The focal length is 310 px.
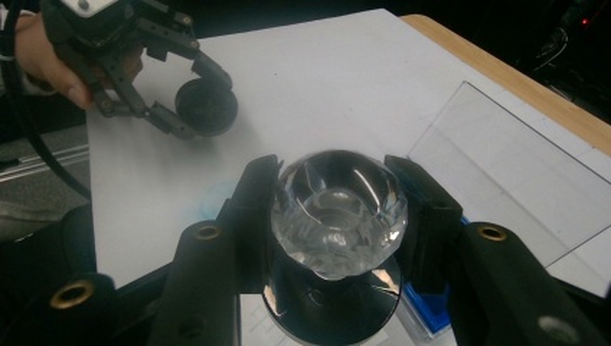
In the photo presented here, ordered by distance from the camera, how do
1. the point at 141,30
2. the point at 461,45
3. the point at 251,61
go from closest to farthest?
1. the point at 141,30
2. the point at 251,61
3. the point at 461,45

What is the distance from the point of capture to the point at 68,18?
221 mm

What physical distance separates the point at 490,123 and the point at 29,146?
54.20 inches

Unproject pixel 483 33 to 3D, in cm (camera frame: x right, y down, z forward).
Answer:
(76.9, -59.9, 133.9)

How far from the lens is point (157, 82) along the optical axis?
0.382 metres

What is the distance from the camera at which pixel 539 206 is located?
222mm

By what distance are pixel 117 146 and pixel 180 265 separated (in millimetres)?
300

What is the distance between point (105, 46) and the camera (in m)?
0.237

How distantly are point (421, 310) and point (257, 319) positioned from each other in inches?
4.32

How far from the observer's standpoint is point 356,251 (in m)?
0.080

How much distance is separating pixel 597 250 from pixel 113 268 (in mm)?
389

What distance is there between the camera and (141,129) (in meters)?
0.329

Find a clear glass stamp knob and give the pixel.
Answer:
[336,209]

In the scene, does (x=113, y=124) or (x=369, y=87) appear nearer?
(x=113, y=124)

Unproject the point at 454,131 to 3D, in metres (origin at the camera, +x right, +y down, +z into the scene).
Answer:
(0.127, -0.035, 0.265)

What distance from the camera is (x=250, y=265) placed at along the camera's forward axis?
80mm

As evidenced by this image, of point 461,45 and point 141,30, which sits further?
point 461,45

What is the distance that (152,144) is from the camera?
314 millimetres
